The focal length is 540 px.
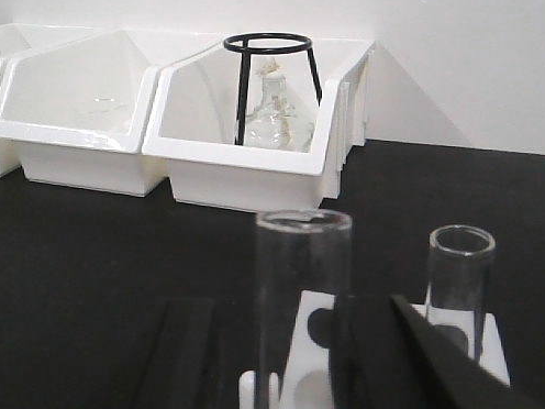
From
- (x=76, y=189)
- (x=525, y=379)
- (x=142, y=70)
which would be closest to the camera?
(x=525, y=379)

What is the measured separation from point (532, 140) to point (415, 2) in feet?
0.620

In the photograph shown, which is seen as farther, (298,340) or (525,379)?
(525,379)

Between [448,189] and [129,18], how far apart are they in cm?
42.6

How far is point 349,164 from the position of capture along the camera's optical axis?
55.8cm

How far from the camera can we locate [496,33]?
541 mm

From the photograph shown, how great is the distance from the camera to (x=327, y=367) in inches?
4.47

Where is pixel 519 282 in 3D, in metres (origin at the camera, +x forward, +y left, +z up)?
(0.374, -0.168, -0.053)

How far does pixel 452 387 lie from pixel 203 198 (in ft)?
1.324

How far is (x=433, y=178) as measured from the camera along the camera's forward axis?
20.66 inches

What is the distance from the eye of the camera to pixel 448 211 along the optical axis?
465 millimetres

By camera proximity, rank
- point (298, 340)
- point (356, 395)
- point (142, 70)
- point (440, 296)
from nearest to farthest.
point (356, 395)
point (298, 340)
point (440, 296)
point (142, 70)

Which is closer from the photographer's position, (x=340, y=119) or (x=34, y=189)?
(x=340, y=119)

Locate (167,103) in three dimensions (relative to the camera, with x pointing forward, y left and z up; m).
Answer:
(0.459, 0.088, 0.085)

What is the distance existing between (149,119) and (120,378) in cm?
39.5

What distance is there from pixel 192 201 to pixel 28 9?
405mm

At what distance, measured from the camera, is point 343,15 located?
1.898ft

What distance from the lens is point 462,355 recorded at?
0.094m

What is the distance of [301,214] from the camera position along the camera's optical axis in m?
0.115

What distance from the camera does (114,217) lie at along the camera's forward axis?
18.34 inches

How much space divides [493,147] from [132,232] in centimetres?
39.1

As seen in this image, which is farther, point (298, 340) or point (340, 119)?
point (340, 119)

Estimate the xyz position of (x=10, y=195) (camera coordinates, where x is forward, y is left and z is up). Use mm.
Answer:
(510, 242, 9)
